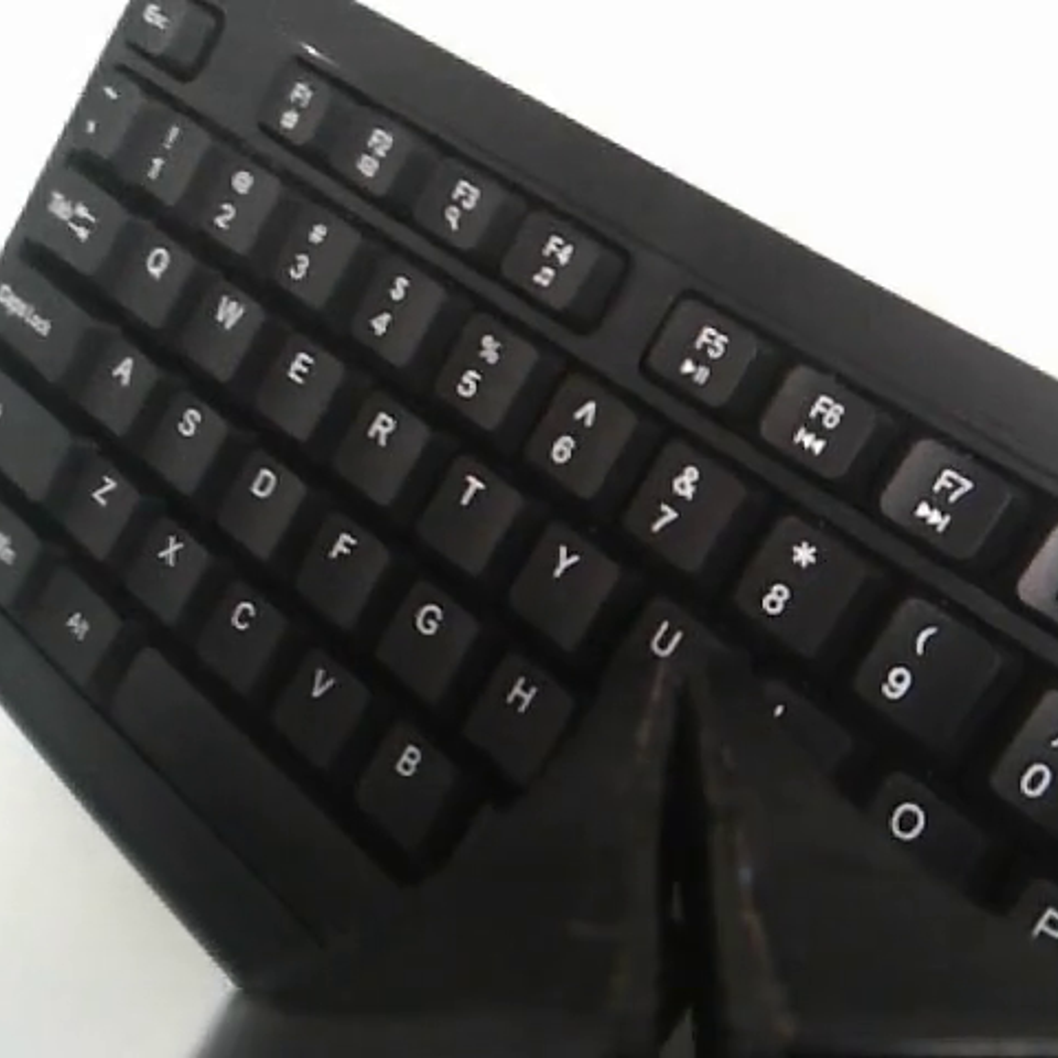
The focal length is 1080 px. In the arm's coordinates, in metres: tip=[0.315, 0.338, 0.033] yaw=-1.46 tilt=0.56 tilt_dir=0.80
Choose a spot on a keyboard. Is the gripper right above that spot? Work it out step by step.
Keyboard: pixel (391, 413)
Spot straight below the gripper: (743, 755)
Gap right in the image ~ -0.058 m
Gap up in the image ~ 0.048 m
Image right, in the arm's axes = (cos(yaw), sin(yaw)) = (cos(-1.46), sin(-1.46)) = (0.111, -0.994)
Image up, in the arm's axes = (-sin(yaw), cos(yaw)) = (0.994, 0.111)
Move = gap right * image right + gap up * image up = -0.058 * (0.111, -0.994) + 0.048 * (0.994, 0.111) = (0.041, 0.063) m
Target = tip + move = (0.315, 0.338) + (0.041, 0.063) = (0.356, 0.401) m
Distance to move = sqrt(0.041**2 + 0.063**2) = 0.075 m
Lined up (within 0.02 m)? 0.075 >= 0.02, so no
